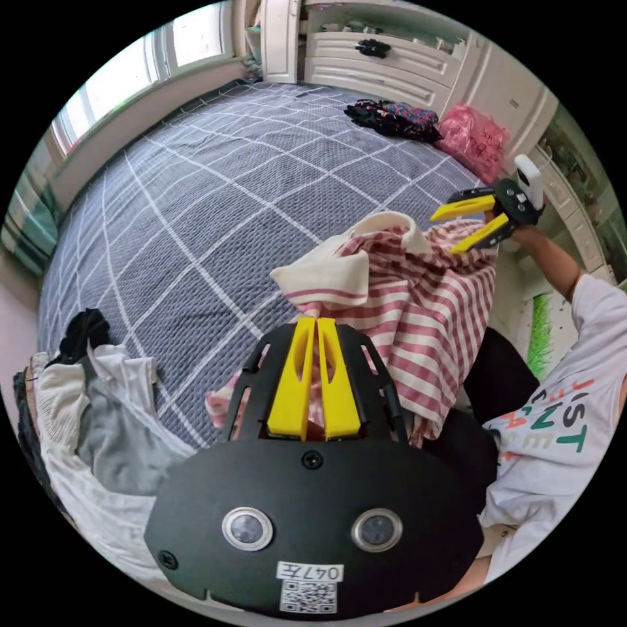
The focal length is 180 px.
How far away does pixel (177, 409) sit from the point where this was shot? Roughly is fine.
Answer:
Roughly 21 centimeters from the viewpoint.
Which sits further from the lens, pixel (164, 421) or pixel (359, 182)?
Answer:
Pixel (359, 182) is deeper.
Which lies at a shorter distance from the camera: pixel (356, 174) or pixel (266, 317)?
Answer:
It looks like pixel (266, 317) is nearer.
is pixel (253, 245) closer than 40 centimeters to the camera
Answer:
Yes
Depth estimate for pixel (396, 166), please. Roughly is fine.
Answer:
Approximately 40 centimeters.
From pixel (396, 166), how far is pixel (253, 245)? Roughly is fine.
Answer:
Looks like 49 centimeters.
